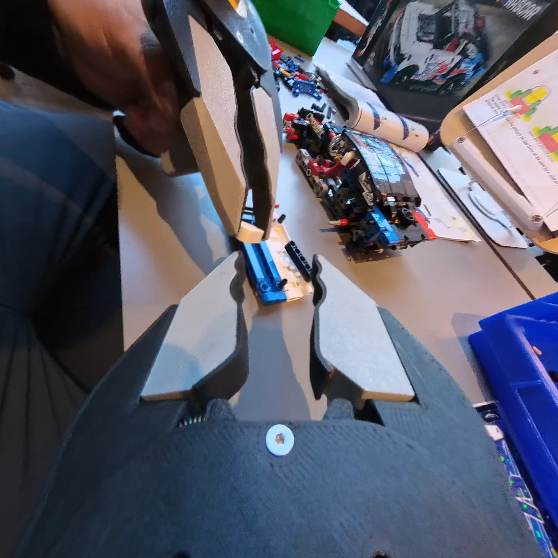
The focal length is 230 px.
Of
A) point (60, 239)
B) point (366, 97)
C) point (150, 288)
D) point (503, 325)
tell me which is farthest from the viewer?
point (366, 97)

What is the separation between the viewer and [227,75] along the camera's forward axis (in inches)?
5.00

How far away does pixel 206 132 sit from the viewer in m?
0.113

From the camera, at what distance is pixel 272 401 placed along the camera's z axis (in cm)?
15.4

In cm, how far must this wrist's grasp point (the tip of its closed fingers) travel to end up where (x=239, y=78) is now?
11.9

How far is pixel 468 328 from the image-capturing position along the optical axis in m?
0.282

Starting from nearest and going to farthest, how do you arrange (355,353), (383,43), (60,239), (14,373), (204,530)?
1. (204,530)
2. (355,353)
3. (14,373)
4. (60,239)
5. (383,43)

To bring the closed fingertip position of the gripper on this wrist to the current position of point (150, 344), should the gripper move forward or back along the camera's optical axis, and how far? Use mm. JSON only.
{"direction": "back", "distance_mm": 77}

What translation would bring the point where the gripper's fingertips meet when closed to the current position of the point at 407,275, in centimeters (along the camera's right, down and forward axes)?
(15.8, 1.0, 13.5)

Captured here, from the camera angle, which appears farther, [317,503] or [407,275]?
[407,275]

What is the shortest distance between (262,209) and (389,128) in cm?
45.7

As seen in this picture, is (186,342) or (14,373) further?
(14,373)

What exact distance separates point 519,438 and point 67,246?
0.523m

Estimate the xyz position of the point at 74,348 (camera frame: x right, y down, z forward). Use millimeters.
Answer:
(-238, 80, 272)

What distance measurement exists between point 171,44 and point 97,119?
0.347m

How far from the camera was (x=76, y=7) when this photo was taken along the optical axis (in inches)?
5.16

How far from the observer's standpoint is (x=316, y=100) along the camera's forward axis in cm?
45.8

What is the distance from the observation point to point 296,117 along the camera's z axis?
0.312m

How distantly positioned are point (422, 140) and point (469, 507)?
624 millimetres

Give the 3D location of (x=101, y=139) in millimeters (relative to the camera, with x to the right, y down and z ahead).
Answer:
(-248, -196, 328)

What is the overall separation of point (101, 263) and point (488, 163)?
655mm

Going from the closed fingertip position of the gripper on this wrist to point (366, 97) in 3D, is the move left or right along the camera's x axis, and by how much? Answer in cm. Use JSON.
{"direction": "right", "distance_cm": 21.9}

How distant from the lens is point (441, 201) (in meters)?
0.444

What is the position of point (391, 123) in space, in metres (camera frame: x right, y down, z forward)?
(0.219, -0.302, 0.455)

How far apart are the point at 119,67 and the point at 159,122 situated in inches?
1.28

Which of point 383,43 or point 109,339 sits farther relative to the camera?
point 383,43

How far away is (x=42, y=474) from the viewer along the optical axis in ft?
0.570
